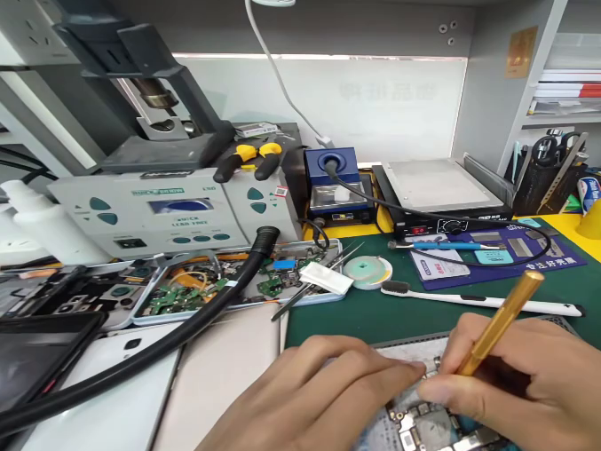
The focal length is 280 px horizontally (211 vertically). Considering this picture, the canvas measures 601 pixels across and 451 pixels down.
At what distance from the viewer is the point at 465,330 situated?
137 millimetres

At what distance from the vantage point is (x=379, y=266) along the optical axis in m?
0.292

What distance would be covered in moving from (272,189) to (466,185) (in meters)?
0.253

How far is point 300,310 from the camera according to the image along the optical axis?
299mm

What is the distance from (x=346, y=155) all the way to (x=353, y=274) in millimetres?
218

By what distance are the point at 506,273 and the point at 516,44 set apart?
1.174ft

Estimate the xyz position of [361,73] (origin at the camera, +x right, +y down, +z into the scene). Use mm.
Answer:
(89, -315, 414)

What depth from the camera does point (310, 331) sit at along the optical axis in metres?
0.276

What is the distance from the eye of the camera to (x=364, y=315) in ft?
0.897

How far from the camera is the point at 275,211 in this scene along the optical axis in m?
0.327

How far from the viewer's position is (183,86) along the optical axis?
0.980ft

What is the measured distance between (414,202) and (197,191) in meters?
0.230

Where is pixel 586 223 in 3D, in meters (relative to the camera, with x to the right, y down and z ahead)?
(0.360, 0.003, 0.273)

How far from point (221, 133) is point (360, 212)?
0.660 ft

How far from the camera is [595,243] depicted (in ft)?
0.874

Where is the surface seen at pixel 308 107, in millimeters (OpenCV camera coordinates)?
(11, -253, 462)

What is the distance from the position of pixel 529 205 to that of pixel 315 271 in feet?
1.045

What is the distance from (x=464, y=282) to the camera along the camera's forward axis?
0.269 m
